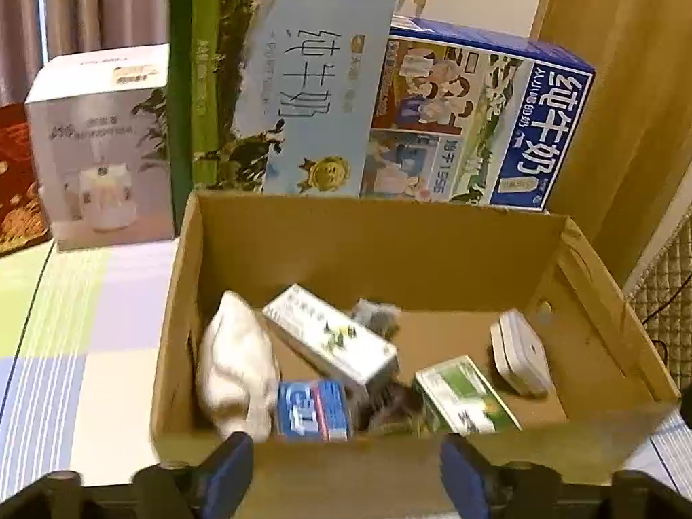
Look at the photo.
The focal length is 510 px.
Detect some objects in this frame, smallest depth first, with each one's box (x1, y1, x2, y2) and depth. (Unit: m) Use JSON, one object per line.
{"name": "white plastic object", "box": [196, 291, 279, 442], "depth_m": 0.336}
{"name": "blue small box", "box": [276, 380, 351, 441], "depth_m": 0.363}
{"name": "white rectangular box", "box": [263, 285, 399, 393], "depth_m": 0.385}
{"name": "green white box", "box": [415, 355, 520, 435], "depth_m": 0.390}
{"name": "white rectangular box", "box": [25, 45, 175, 249], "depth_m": 0.391}
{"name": "white plastic object", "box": [490, 310, 554, 397], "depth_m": 0.403}
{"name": "blue milk carton box", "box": [362, 16, 594, 210], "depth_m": 0.538}

